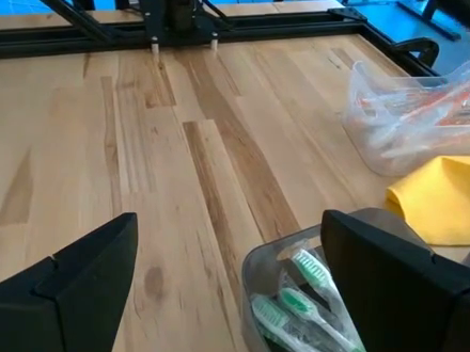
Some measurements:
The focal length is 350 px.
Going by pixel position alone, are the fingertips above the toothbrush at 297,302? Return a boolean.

True.

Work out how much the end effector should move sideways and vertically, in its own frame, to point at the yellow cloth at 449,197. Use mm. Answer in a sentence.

The in-plane displacement from the gripper axis to the yellow cloth at 449,197 amounts to 253 millimeters to the right and 107 millimeters down.

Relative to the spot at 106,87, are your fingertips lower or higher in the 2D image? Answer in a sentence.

In the 2D image, the fingertips appear lower than the spot at 106,87.

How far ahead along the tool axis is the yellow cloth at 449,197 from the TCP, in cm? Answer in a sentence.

Counting only the direction the gripper points, the yellow cloth at 449,197 is ahead of the jaw tips by 23.5 centimeters.

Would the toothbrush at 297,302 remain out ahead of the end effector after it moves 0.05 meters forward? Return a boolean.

True

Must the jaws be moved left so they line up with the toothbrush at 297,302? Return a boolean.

False

